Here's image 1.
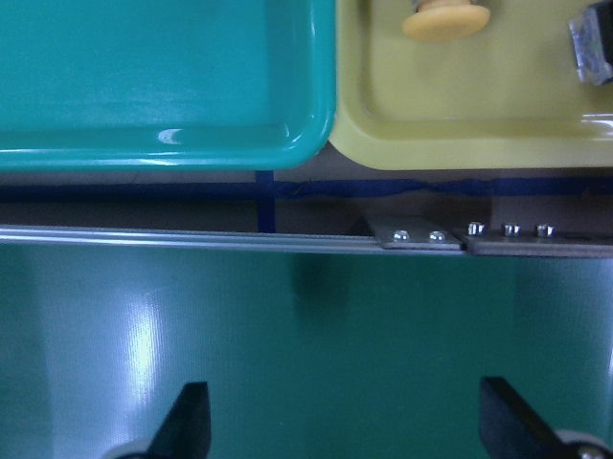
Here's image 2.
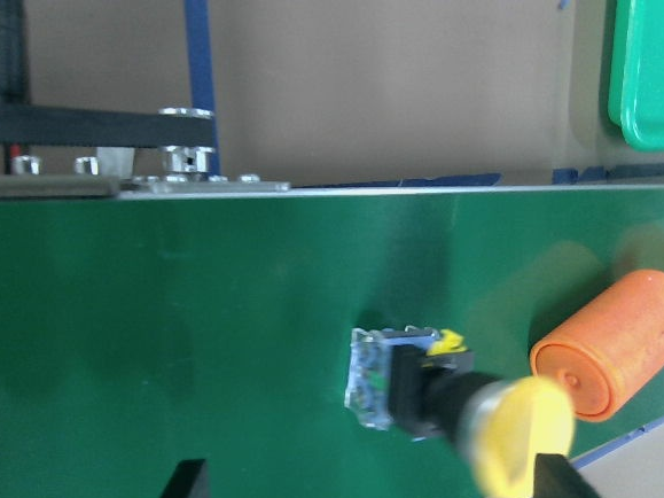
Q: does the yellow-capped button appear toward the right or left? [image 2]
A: Right
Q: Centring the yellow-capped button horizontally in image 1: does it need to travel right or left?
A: Left
